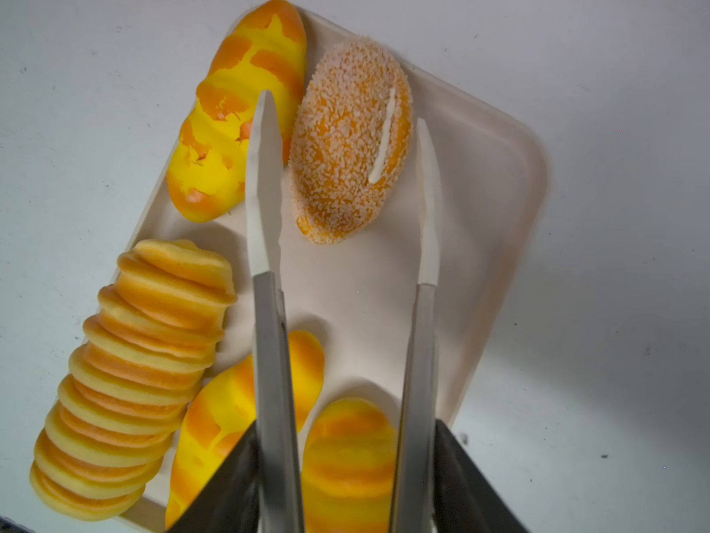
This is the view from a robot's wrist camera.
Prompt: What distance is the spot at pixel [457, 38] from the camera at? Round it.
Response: 21 centimetres.

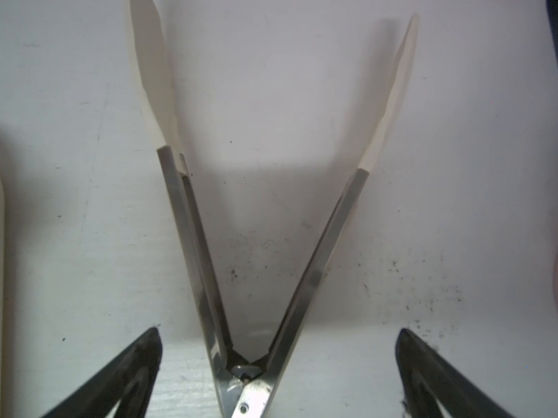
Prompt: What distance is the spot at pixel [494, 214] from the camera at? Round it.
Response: 15 centimetres.

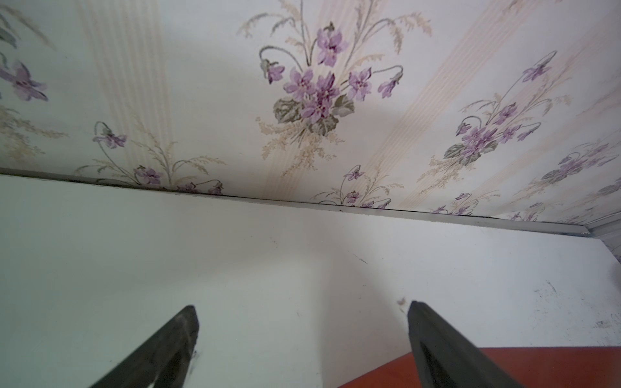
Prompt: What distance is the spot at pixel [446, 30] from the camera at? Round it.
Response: 16 centimetres.

